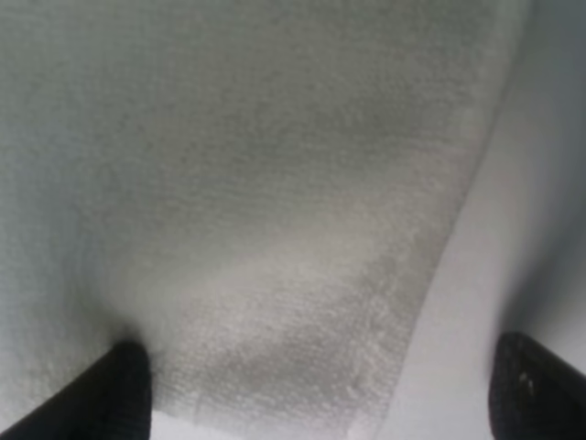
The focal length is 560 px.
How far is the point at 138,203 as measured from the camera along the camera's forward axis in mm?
113

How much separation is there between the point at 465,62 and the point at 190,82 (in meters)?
0.051

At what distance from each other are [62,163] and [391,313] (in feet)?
0.242

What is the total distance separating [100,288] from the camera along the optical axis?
119 mm

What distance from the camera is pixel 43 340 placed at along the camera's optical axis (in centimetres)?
12.2

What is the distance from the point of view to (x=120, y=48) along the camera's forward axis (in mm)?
104

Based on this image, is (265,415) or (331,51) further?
(265,415)

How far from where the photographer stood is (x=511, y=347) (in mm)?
107

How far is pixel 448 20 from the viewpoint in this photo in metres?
0.101

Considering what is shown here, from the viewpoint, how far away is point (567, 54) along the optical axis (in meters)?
0.099

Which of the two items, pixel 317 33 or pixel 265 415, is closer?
pixel 317 33

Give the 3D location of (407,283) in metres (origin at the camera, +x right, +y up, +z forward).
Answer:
(0.024, -0.014, 0.117)

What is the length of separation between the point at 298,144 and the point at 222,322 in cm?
4.2

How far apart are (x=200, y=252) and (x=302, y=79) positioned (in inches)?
1.60

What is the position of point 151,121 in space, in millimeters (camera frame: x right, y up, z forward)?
(-27, 19, 108)

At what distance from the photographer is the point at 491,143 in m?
0.106

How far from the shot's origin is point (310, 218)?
0.113 metres

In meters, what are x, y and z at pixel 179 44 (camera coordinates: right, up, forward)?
(-0.021, 0.032, 0.103)

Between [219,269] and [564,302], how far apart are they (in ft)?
0.235

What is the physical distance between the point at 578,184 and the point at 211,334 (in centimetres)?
8.0
